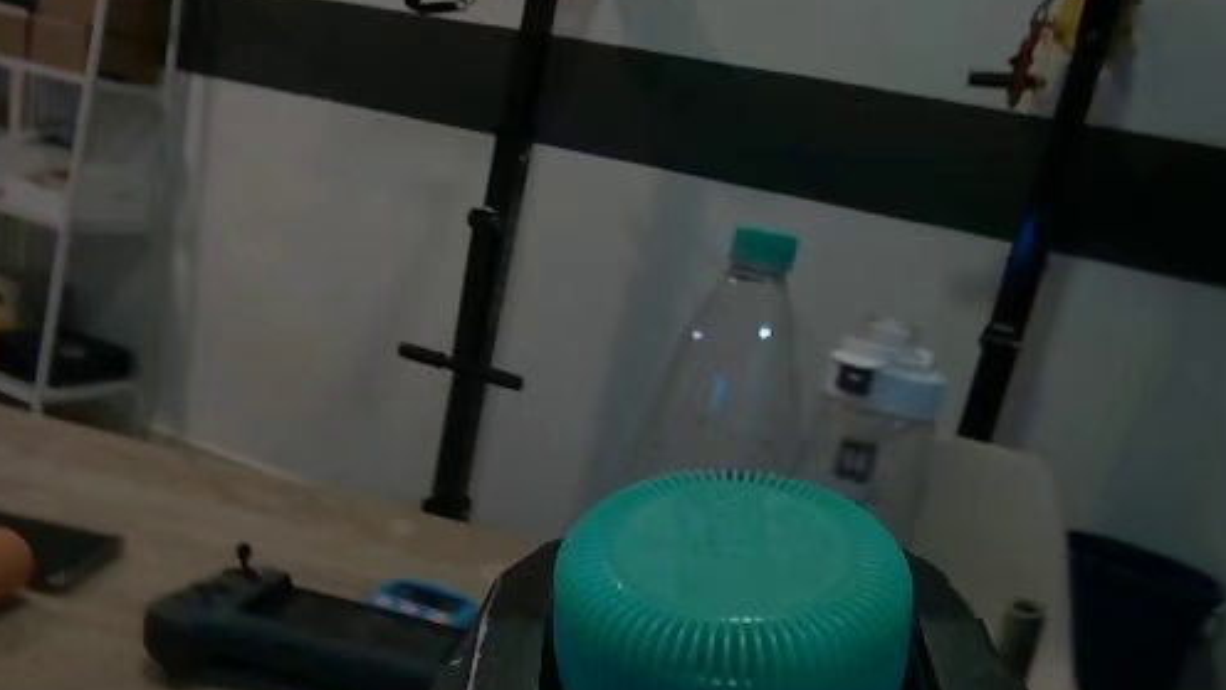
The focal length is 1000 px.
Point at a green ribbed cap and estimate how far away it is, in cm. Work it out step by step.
Position in the image: (730, 604)
Edges: (554, 641), (908, 641)
Span in the image = 908 - 554 = 354 px
True span ~ 2.6 cm
Distance from the camera = focal length * true span / span in the image = 1000 * 2.6 / 354 = 7.3 cm
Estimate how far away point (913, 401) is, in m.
0.487
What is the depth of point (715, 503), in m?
0.085
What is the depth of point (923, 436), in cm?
49.4
